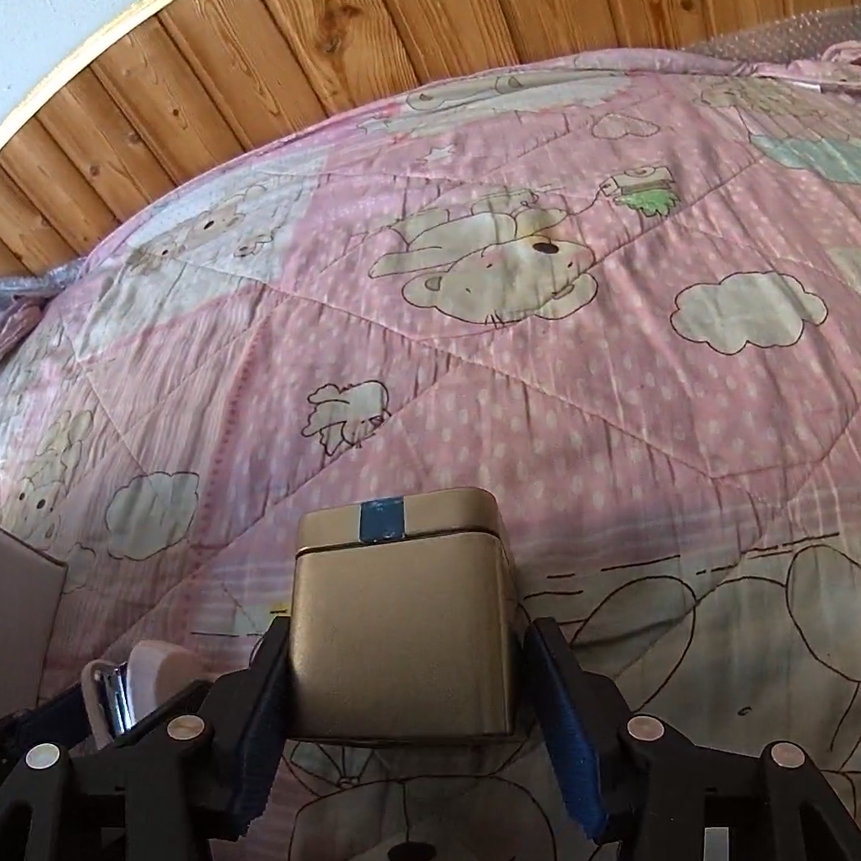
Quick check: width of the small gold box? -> 48 millimeters
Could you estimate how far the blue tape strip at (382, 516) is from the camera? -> 111 millimeters
